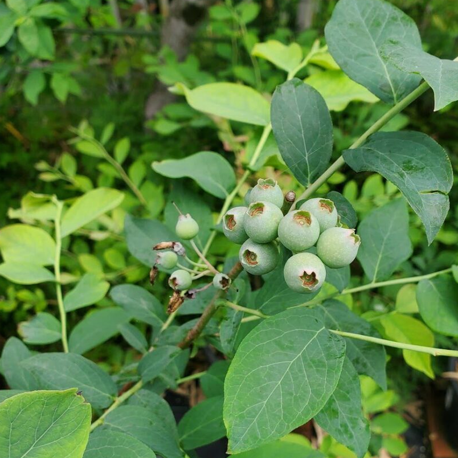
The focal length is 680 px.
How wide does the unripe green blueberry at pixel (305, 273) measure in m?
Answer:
About 0.012 m.
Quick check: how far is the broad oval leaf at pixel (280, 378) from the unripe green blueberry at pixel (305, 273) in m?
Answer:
About 0.031 m.
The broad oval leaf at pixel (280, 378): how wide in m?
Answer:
About 0.029 m.
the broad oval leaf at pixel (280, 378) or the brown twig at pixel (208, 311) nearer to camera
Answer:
The broad oval leaf.
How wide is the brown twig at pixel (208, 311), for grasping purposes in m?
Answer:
About 0.004 m.
